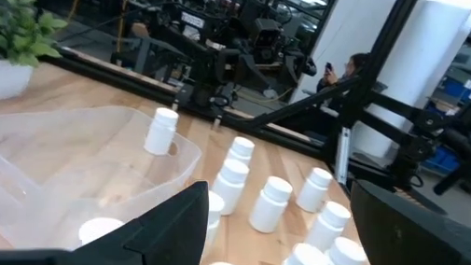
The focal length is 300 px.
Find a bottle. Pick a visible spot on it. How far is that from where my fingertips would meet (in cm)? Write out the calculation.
Where the fingertips would meet: at (283, 195), depth ~ 11.0 cm
Bottle: at (275, 194), depth ~ 40.0 cm
Forward = object depth - fingertip depth = 40.0 - 11.0 = 29.0 cm
Right of the fingertips ~ 1.6 cm
Down from the fingertips ~ 5.0 cm
Distance = sqrt(forward**2 + right**2 + down**2) = sqrt(29.0**2 + 1.6**2 + 5.0**2) = 29.5 cm
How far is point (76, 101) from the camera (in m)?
0.559
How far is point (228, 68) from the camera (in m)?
0.582
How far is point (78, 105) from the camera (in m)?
0.547
